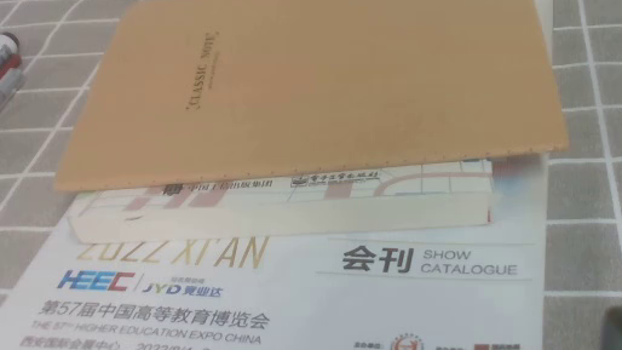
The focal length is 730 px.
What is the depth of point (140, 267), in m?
0.293
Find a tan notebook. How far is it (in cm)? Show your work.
Pixel: (328, 69)
Edge pixels: (88, 96), (549, 60)
Span in pixels = sqrt((549 - 88)^2 + (96 - 60)^2) = 462 px
True span: about 20.3 cm
Depth = focal length * true span / span in pixels = 730 * 20.3 / 462 = 32.1 cm
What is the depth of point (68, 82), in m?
0.423
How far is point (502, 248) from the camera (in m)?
0.275
